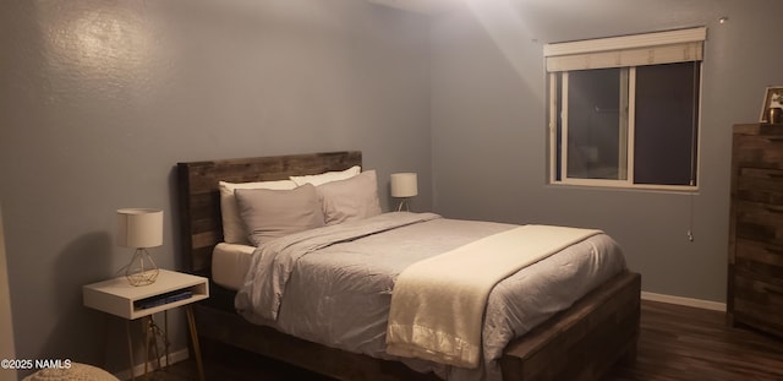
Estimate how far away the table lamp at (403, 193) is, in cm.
507.8
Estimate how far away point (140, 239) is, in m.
3.045
